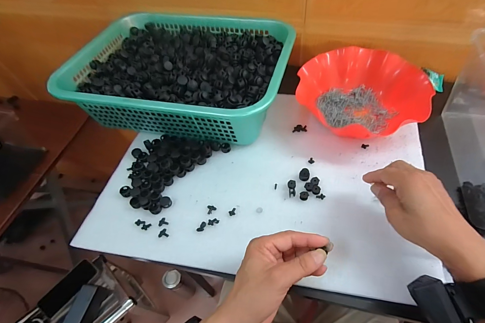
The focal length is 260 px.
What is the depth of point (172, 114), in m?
0.459
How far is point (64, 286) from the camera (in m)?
0.770
